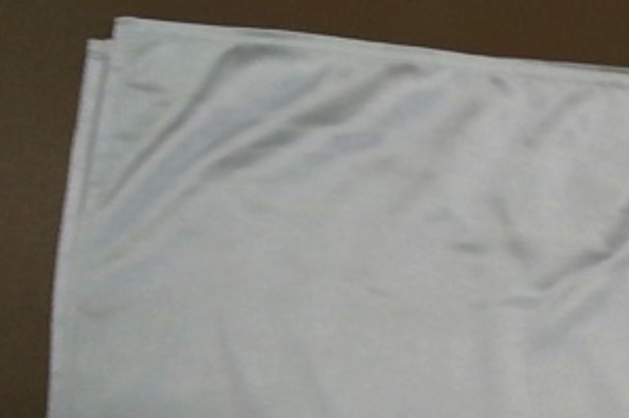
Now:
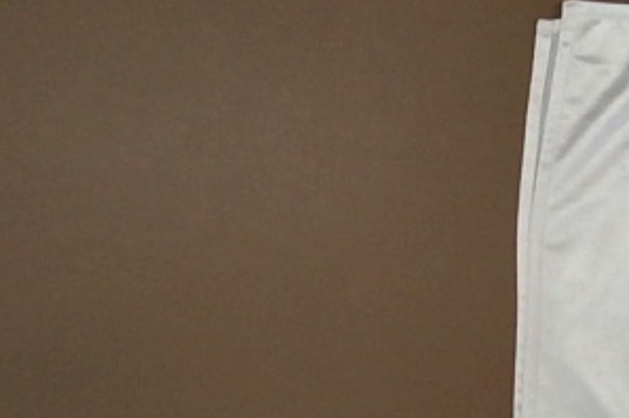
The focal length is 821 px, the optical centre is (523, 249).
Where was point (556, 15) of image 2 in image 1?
[108, 35]
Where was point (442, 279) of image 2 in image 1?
out of view
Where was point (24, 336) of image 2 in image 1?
out of view
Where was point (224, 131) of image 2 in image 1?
out of view
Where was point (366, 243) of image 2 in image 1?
out of view
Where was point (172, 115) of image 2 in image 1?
out of view
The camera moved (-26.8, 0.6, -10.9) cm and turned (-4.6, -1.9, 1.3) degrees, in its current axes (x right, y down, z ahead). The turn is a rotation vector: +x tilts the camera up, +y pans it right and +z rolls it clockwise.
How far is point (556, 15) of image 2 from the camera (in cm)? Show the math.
Match in image 1: (108, 35)
Lens distortion: small
Corrected for the turn = (108, 35) rotated by (4.6, 1.9, -1.3) degrees = (127, -24)
Shift in x = 127 − 556 = -429 px
Pixels from centre = 127 − 523 = -396 px
Depth = (focal length × move right − pixels from centre × move ahead) ÷ shift = (821 × (-26.8) − (-396) × (-10.9)) ÷ (-429) = (-22002.8 − 4316.4) ÷ (-429) = -26319.2 ÷ (-429) = 61.4 cm
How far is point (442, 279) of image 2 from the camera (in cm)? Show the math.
Match in image 1: out of view, so can't triangulate
Estimated depth ≈ 61.8 cm
